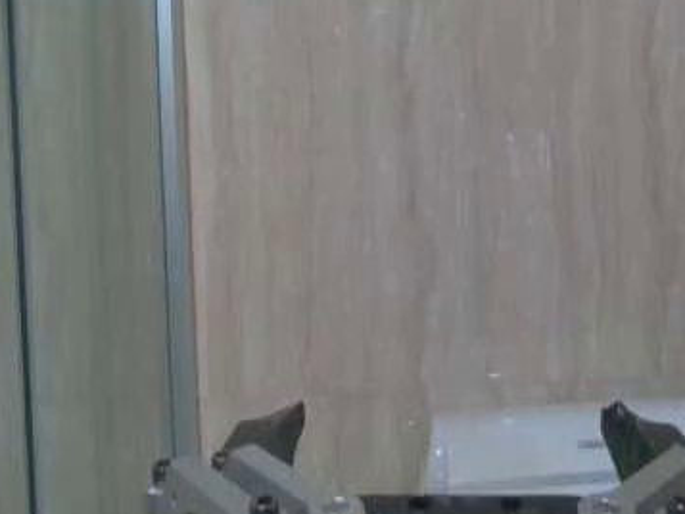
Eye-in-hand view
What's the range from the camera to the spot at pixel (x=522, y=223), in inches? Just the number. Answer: 40.1
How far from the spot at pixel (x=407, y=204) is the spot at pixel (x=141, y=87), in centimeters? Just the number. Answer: 43.6
